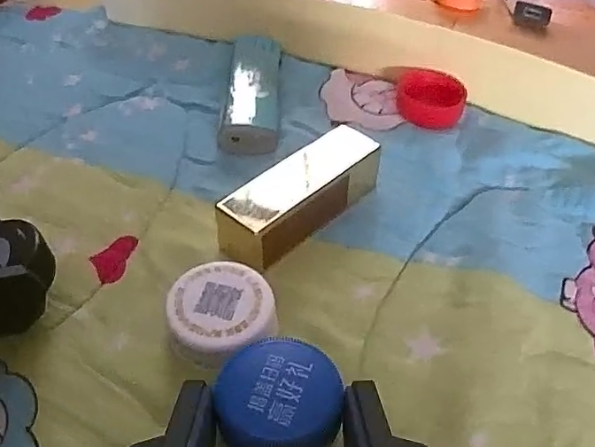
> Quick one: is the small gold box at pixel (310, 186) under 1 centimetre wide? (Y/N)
N
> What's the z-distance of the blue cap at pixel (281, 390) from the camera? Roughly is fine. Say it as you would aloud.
Twelve centimetres
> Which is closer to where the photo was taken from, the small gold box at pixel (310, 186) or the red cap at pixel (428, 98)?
The small gold box
